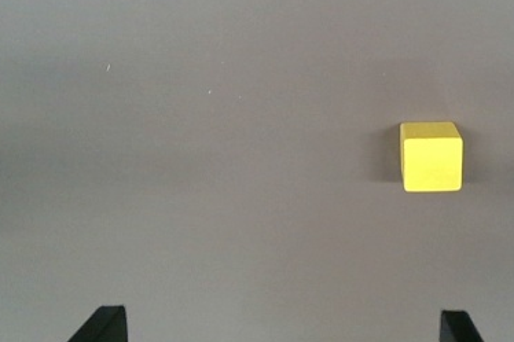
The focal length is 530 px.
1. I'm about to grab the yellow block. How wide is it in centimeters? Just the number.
5.2
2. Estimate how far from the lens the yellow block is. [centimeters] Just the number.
45.6
